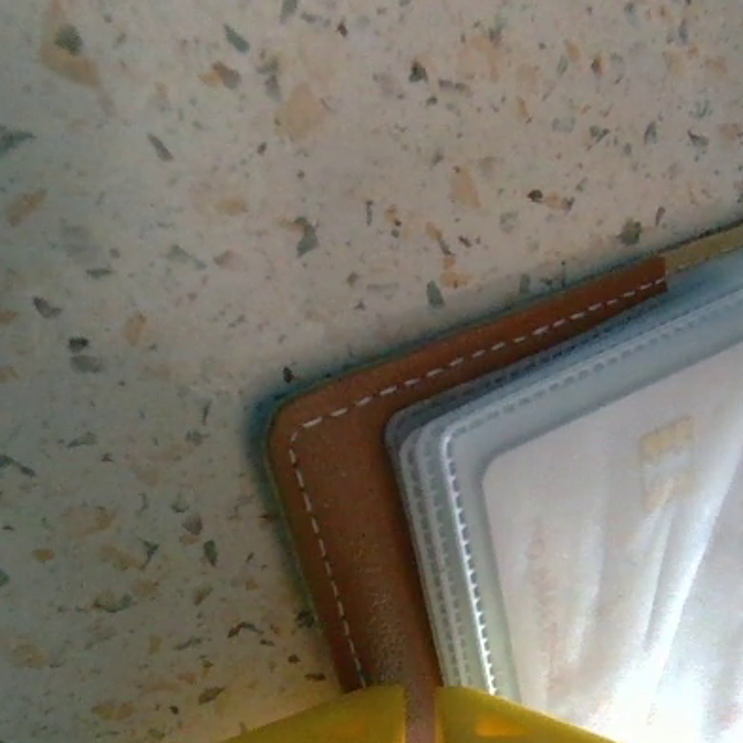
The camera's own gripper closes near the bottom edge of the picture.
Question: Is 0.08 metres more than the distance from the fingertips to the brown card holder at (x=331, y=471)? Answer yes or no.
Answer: Yes.

